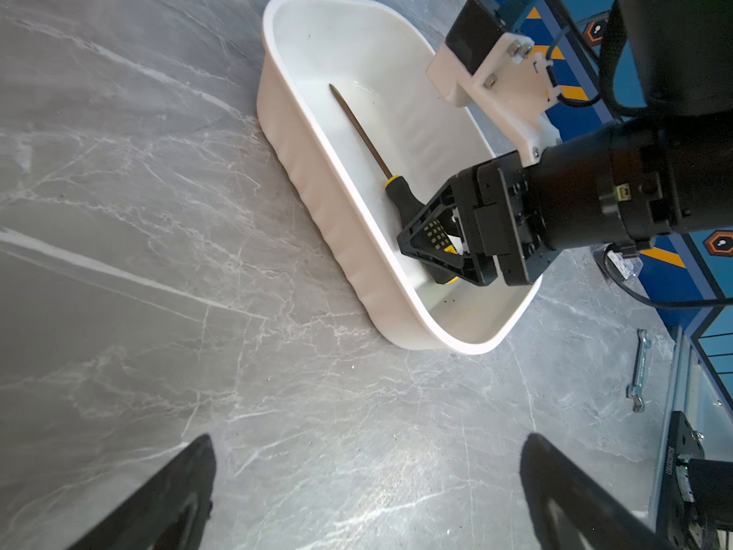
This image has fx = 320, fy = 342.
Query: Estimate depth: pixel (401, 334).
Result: 8.3 in
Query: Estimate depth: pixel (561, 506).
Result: 3.0 in
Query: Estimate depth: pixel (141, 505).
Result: 2.6 in
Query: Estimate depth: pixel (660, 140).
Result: 5.7 in
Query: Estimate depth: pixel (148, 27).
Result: 8.4 in
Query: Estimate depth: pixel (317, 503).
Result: 7.1 in
